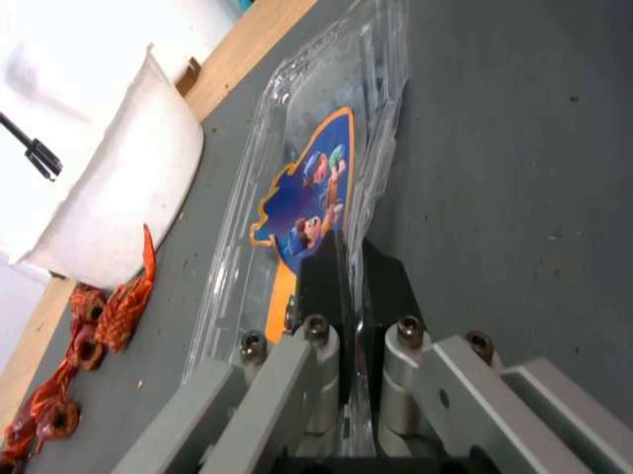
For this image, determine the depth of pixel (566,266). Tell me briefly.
About 9.7 cm.
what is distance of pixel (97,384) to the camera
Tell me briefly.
About 28.9 cm.
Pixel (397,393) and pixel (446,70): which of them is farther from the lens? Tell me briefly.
That would be pixel (446,70).
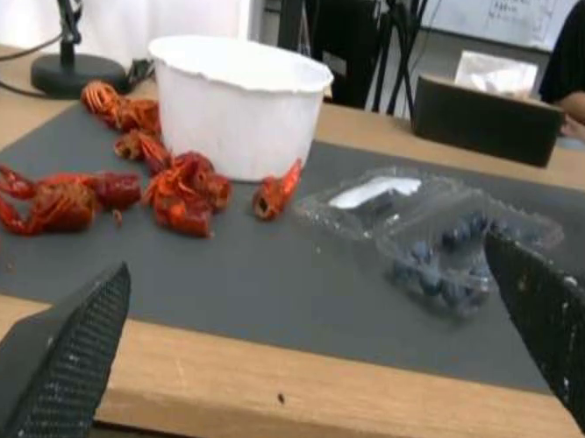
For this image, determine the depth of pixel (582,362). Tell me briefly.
About 9.0 cm.
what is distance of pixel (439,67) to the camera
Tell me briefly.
About 282.9 cm.
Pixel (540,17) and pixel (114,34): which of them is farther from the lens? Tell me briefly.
That would be pixel (540,17).
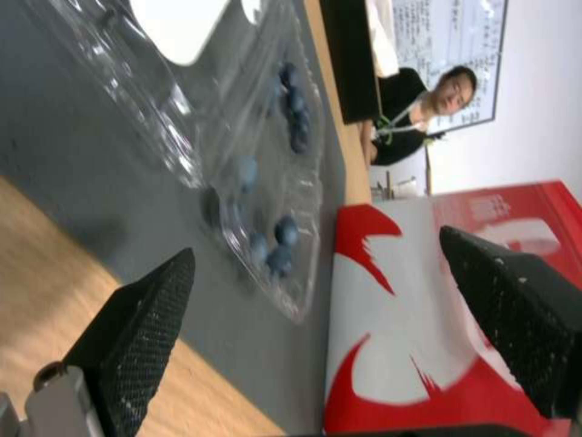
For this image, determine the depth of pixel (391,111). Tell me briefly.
About 196.2 cm.
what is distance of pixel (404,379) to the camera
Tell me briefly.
About 30.7 cm.
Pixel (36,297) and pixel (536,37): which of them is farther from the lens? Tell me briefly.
That would be pixel (536,37).
